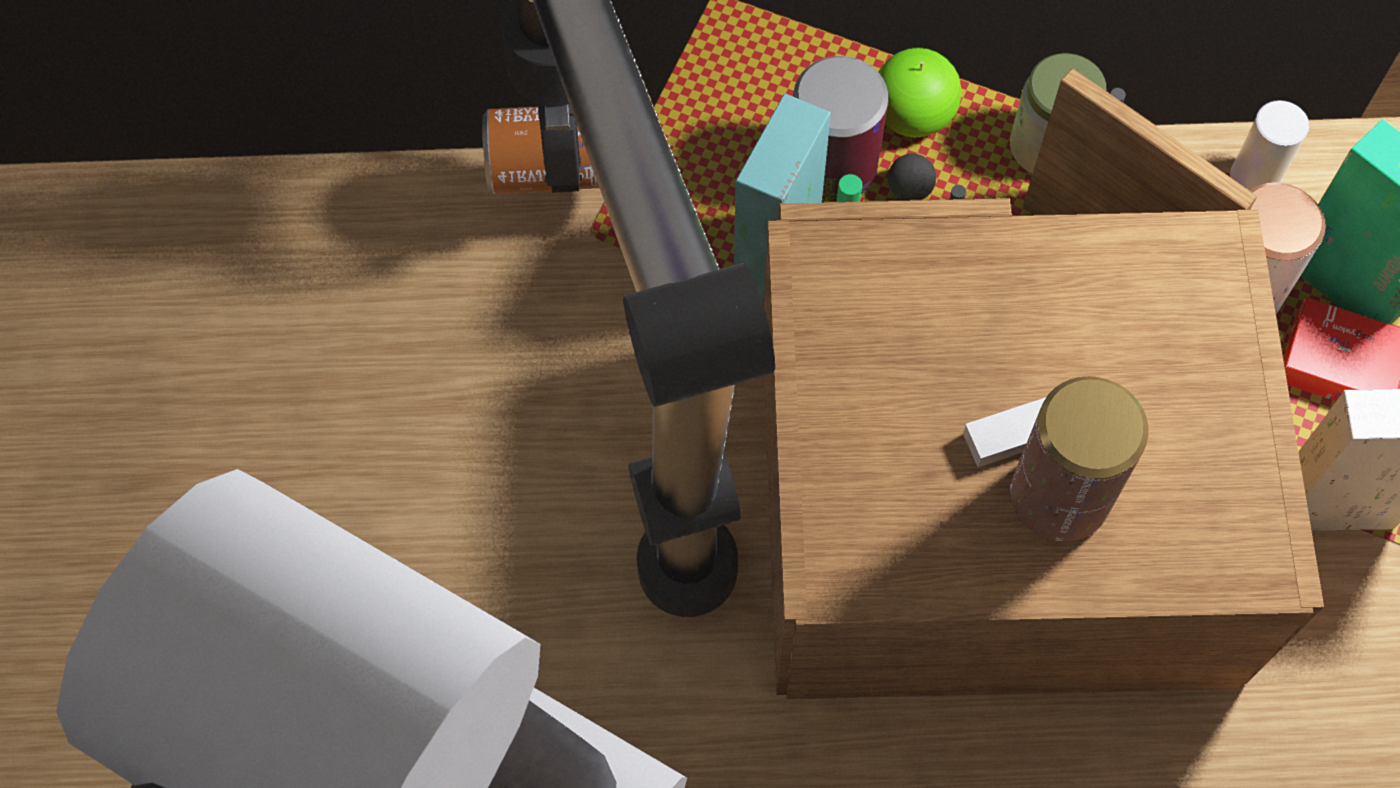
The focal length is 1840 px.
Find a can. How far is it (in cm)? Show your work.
Position in the image: (1078, 458)
Edges: (1028, 439), (1127, 478)
Apparent span = √((1127 - 1028)² + (478 - 439)²) = 106 px
Physical span ≈ 6.2 cm
Distance from the camera = focal length · physical span / apparent span = 1840 · 6.2 / 106 = 107.6 cm
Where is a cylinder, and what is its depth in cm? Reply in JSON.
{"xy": [1270, 145], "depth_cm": 144.3}
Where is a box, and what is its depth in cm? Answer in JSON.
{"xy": [1340, 352], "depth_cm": 142.5}
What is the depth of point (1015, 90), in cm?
206.4
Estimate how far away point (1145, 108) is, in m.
2.11
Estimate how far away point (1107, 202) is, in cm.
141.6
